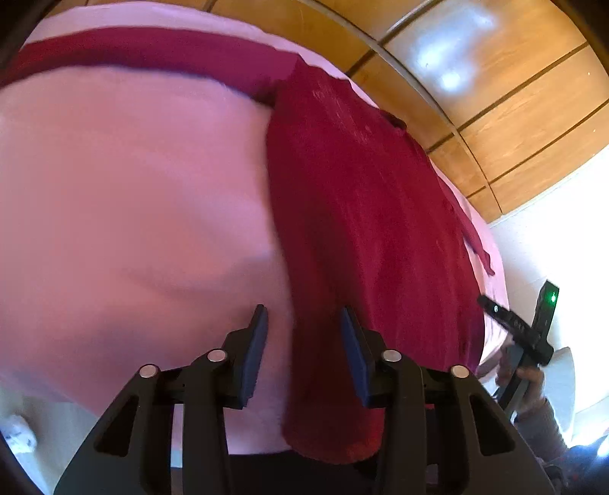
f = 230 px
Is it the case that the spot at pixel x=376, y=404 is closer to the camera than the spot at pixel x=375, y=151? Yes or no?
yes
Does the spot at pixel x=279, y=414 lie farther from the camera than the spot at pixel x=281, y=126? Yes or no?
no
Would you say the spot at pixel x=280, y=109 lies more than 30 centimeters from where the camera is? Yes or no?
no
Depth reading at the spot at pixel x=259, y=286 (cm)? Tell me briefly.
12.9 centimeters from the camera.
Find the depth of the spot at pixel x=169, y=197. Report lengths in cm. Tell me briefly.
Approximately 11.3 centimeters.
